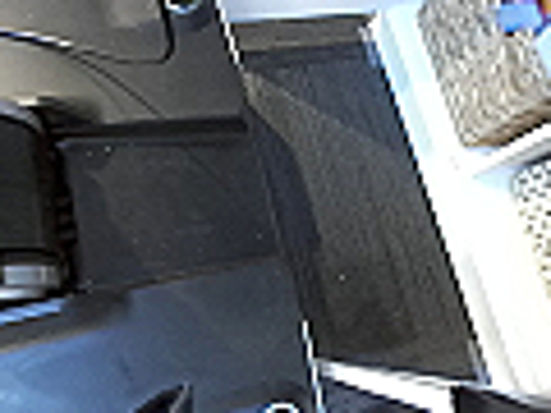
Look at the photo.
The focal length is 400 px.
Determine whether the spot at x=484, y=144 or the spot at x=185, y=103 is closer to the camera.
spot at x=185, y=103
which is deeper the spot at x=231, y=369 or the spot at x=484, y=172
spot at x=484, y=172
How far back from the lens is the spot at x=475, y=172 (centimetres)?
76.3
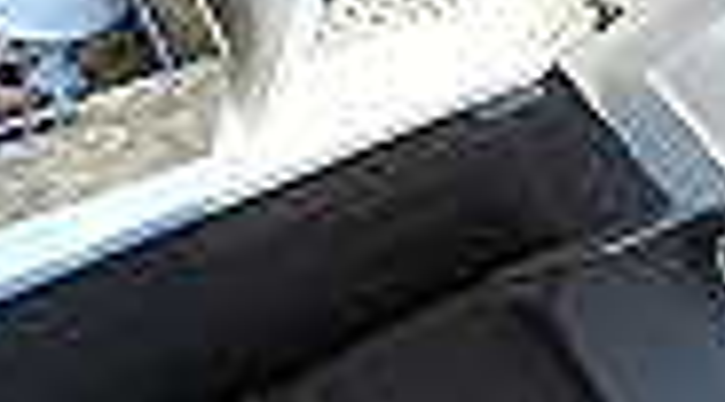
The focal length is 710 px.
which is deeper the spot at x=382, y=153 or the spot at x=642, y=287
spot at x=382, y=153
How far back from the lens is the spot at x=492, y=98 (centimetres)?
91.2
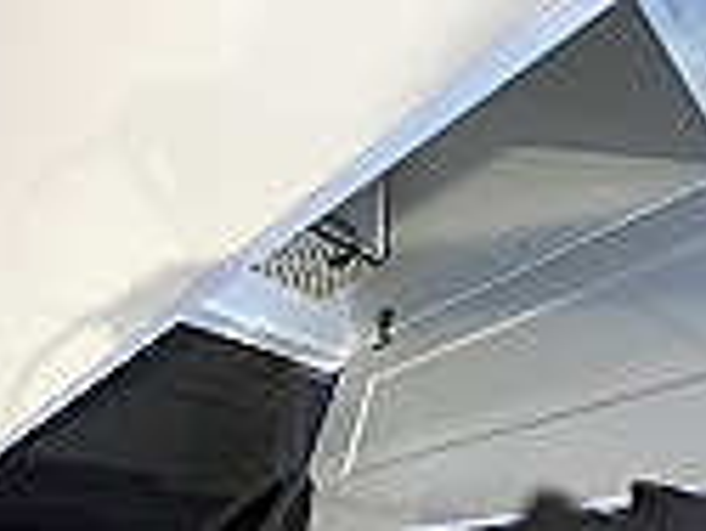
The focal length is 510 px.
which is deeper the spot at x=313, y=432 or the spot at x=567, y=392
spot at x=313, y=432
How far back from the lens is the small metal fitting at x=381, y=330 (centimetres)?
100.4
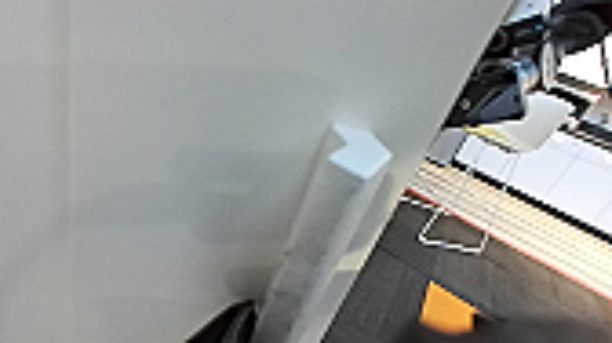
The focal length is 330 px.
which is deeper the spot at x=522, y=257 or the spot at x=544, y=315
spot at x=522, y=257
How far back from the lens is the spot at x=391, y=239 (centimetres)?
208.9
